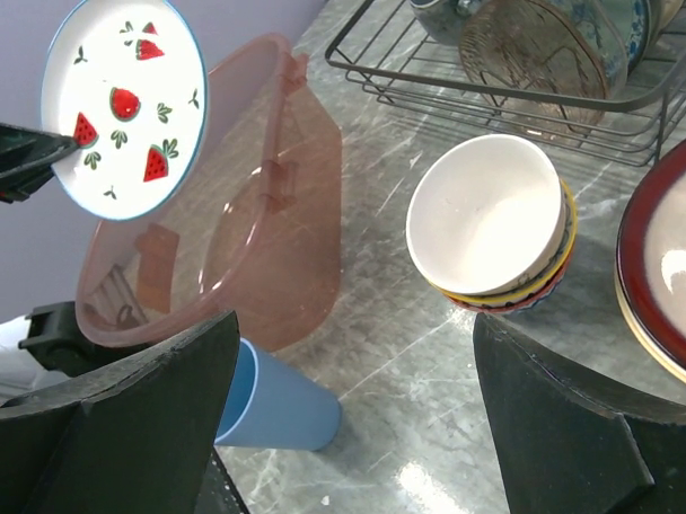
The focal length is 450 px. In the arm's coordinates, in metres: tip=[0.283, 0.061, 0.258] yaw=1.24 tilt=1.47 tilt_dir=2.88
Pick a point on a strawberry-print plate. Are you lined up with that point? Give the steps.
Strawberry-print plate: pixel (126, 79)
Spot straight below the gripper: (545, 450)
Gap right in the image ≈ -0.249 m
Gap up in the image ≈ 0.304 m
Image right, in the arm's axes = (cos(yaw), sin(yaw)) = (cos(1.24), sin(1.24)) = (0.325, 0.946)
Image up, in the arm's axes = (-sin(yaw), cos(yaw)) = (-0.946, 0.325)
Move = gap right × image right + gap up × image up = -0.249 × (0.325, 0.946) + 0.304 × (-0.946, 0.325) = (-0.369, -0.137) m
Target = tip + move = (0.283, 0.061) + (-0.369, -0.137) = (-0.086, -0.076) m
Length of the move = √((-0.369)² + (-0.137)²) = 0.394 m
Lined up (within 0.02 m)? 0.394 ≥ 0.02, so no
